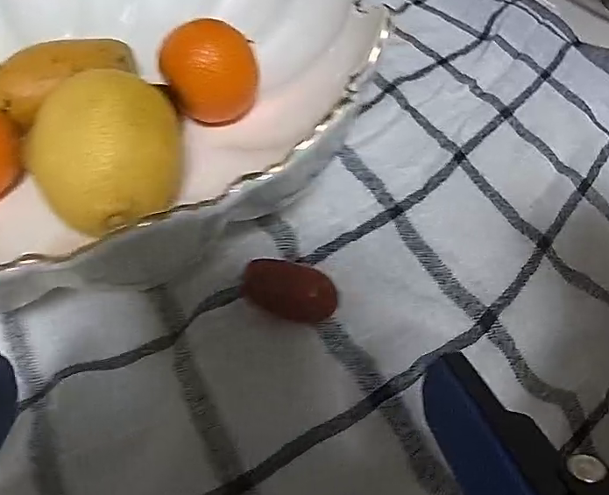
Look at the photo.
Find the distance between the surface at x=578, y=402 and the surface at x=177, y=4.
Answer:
0.29 m
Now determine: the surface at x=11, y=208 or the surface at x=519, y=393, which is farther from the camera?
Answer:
the surface at x=11, y=208
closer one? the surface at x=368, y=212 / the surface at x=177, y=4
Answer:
the surface at x=368, y=212
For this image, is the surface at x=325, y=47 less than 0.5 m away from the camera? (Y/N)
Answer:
Y
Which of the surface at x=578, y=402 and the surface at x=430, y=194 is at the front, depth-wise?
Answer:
the surface at x=578, y=402
